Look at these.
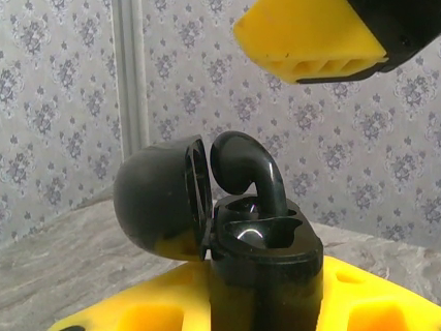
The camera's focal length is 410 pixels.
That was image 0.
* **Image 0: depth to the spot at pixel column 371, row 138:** 65.8 cm
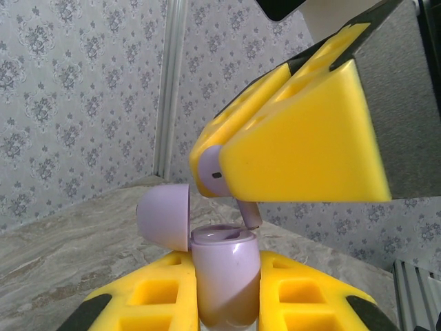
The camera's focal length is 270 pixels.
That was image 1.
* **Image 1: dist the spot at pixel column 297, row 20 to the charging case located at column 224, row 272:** 70.5 cm
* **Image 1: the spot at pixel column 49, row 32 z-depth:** 51.0 cm
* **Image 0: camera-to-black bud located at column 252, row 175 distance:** 9.1 cm
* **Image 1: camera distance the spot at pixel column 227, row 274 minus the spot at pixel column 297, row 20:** -57.0 cm
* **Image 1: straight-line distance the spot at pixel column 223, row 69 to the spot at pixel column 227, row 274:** 74.7 cm
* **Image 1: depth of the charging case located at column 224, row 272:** 7.1 cm
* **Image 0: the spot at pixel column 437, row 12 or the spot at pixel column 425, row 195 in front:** the spot at pixel column 437, row 12
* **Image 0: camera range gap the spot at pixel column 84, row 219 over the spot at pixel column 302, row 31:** 55.9 cm
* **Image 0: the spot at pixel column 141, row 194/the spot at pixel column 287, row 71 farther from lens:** the spot at pixel column 287, row 71
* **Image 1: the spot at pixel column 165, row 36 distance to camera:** 78.0 cm
